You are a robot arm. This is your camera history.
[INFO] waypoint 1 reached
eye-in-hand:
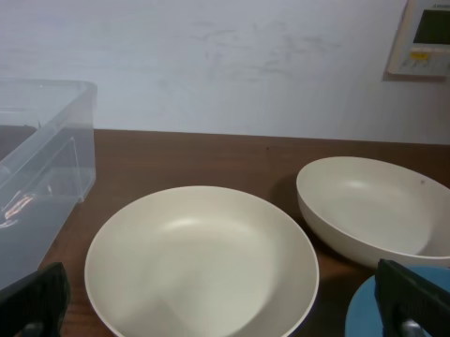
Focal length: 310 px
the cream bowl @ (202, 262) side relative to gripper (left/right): Left.
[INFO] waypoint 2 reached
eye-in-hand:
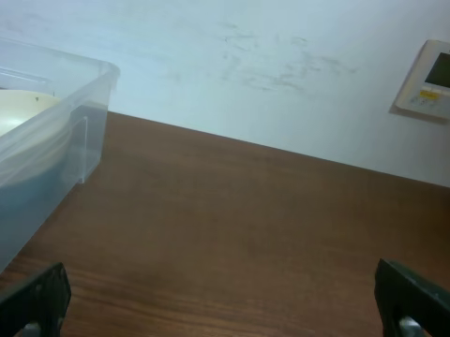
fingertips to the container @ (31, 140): 8.5 inches.
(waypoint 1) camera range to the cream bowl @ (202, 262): 12.7 inches.
